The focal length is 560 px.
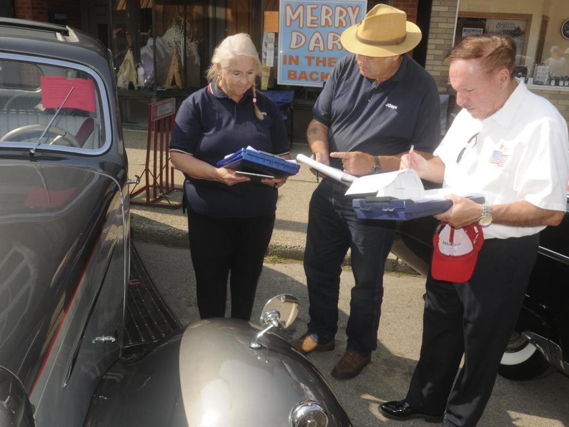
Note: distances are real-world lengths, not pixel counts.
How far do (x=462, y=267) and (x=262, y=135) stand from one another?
1.21 m

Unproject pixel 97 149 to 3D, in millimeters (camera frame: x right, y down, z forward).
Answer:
(-927, -316, 2740)

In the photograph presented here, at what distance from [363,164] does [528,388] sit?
1.79 metres

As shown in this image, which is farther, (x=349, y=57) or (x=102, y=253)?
(x=349, y=57)

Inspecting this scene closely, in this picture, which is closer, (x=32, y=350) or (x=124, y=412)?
(x=32, y=350)

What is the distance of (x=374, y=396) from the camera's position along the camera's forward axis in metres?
3.23

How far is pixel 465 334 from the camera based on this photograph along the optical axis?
2.56 metres

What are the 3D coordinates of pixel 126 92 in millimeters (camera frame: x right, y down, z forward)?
(-2629, -2019, 9218)

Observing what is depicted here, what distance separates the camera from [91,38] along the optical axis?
11.3ft

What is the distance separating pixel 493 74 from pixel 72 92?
1.98 metres

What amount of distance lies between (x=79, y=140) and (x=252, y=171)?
90 centimetres

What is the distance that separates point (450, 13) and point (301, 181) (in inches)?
124

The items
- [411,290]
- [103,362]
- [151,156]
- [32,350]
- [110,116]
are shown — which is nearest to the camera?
[32,350]

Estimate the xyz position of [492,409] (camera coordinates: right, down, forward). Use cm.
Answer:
(118, 111, 321)

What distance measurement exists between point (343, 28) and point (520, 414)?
609cm

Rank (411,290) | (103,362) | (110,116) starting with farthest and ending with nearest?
(411,290) → (110,116) → (103,362)

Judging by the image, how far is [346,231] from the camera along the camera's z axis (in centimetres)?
330

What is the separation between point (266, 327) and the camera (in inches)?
81.8

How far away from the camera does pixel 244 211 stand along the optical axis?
293 centimetres

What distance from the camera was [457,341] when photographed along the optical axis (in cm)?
275

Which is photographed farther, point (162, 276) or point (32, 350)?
point (162, 276)

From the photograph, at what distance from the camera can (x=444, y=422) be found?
108 inches

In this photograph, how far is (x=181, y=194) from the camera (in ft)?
20.8
